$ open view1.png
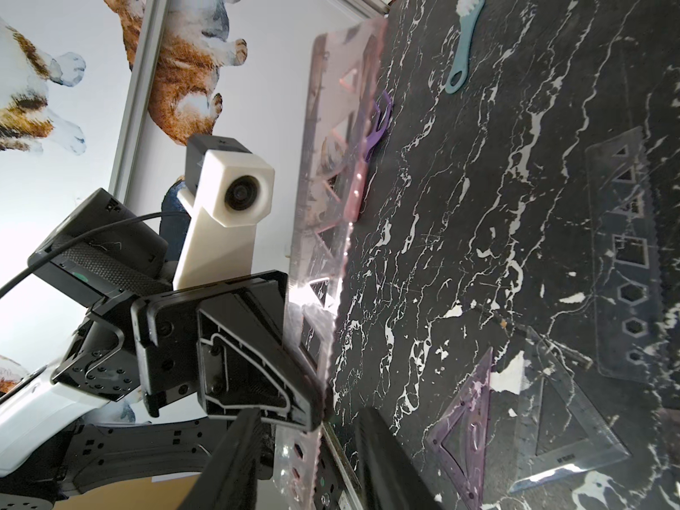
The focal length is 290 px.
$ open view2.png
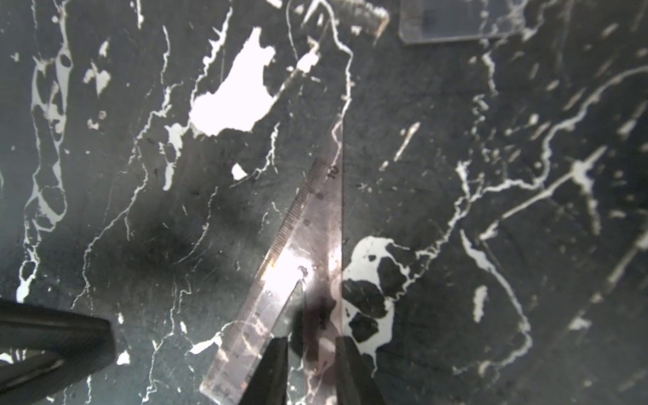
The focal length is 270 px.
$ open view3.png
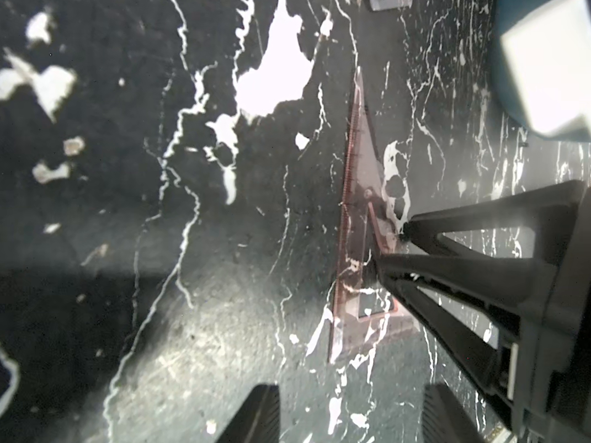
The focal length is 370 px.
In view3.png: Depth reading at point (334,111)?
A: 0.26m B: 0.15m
B
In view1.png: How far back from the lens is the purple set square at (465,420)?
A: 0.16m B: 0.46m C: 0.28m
C
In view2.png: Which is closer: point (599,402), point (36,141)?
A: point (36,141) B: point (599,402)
B
